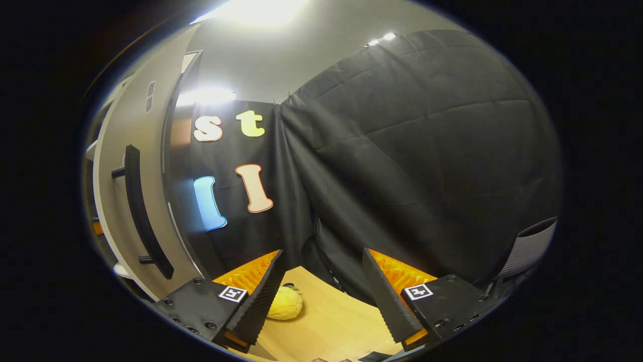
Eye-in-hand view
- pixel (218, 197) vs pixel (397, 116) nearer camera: pixel (397, 116)
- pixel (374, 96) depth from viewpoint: 0.58m
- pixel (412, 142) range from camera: 0.51m
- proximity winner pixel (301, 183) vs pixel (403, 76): pixel (403, 76)
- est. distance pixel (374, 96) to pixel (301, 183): 0.76m
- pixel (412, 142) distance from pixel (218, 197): 0.93m
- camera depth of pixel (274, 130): 1.12m
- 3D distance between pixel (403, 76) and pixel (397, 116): 0.22m
